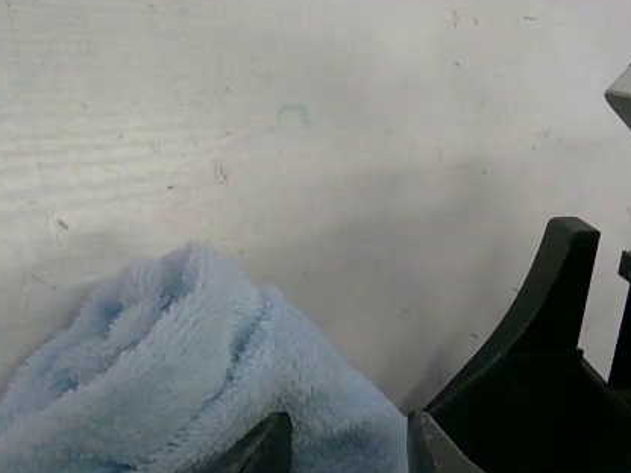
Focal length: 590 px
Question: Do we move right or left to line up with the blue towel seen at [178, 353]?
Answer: left

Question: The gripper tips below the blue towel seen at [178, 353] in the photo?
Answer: yes

